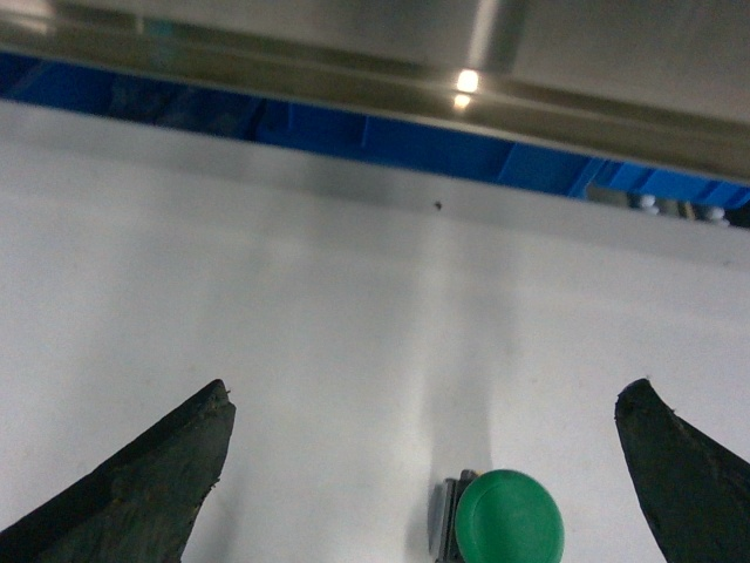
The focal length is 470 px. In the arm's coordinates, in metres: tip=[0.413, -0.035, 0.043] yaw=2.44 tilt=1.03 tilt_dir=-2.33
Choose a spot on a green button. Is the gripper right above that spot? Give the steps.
Green button: pixel (510, 519)
Going straight down, the gripper lands at: (377, 481)
Offset right in the image ~ 0.041 m
Offset up in the image ~ -0.020 m
Image right, in the arm's axes = (cos(yaw), sin(yaw)) = (cos(2.44), sin(2.44)) = (-0.764, 0.645)
Image up, in the arm's axes = (-sin(yaw), cos(yaw)) = (-0.645, -0.764)
Move = offset right * image right + offset up * image up = 0.041 * (-0.764, 0.645) + (-0.020) * (-0.645, -0.764) = (-0.018, 0.042) m
New position = tip + move = (0.413, -0.035) + (-0.018, 0.042) = (0.395, 0.007) m
Length of the move = sqrt((-0.018)**2 + 0.042**2) = 0.046 m
Lined up (within 0.02 m)? 0.046 >= 0.02, so no
